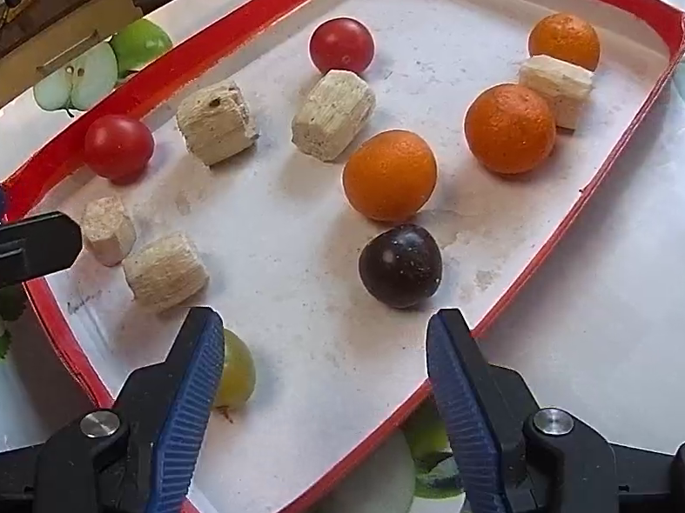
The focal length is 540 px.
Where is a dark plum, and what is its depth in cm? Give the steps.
Pixel: (399, 266)
Edges: (373, 297), (433, 237)
Apparent size = sqrt((433 - 373)**2 + (297 - 237)**2) = 85 px
True size ~ 2.8 cm
Distance from the camera = focal length * true size / apparent size = 540 * 2.8 / 85 = 17.8 cm
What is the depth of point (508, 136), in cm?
19.3
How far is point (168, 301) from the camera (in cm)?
18.8
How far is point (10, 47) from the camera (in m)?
1.452
